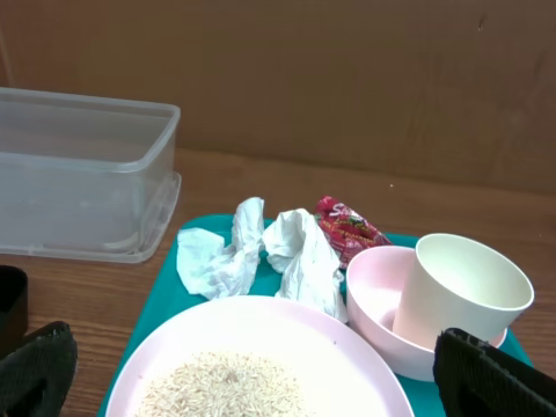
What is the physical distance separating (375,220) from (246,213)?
208mm

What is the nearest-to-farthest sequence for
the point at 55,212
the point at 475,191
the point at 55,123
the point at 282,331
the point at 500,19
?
the point at 282,331, the point at 55,212, the point at 55,123, the point at 500,19, the point at 475,191

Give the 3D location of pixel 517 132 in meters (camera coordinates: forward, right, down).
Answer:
(0.585, 0.361, -0.115)

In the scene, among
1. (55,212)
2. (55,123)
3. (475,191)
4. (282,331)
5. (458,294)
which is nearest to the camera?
(458,294)

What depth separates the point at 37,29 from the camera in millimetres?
530

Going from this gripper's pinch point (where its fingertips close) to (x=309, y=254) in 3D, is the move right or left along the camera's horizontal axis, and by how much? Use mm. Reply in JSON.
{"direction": "right", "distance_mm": 33}

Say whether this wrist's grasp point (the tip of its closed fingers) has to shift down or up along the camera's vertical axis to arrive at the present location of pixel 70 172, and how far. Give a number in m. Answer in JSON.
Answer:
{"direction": "up", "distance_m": 0.065}

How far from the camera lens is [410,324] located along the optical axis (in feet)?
0.909

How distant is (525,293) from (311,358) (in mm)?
154

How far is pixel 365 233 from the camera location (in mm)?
378

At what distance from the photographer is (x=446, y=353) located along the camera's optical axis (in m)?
0.093

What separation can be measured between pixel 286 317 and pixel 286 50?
0.390 m

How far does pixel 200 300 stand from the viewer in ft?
1.065

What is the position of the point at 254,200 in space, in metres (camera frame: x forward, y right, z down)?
(0.366, -0.023, -0.007)

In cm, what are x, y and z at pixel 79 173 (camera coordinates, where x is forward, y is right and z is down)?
(30.3, -16.5, -2.9)

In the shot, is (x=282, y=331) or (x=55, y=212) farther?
(x=55, y=212)

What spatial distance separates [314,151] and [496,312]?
16.28 inches

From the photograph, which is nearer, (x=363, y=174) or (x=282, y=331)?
(x=282, y=331)

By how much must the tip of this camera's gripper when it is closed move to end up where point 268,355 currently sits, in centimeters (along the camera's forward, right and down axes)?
(19.0, -0.2, 7.7)

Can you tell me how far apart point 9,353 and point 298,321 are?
0.250 meters

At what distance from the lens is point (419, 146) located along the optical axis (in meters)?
0.601

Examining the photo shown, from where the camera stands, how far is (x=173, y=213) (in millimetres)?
442

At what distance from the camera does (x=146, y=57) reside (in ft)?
1.790

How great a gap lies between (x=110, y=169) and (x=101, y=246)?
96 millimetres

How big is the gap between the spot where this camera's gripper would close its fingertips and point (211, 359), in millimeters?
195

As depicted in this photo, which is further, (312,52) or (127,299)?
(312,52)

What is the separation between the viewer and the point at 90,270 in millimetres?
342
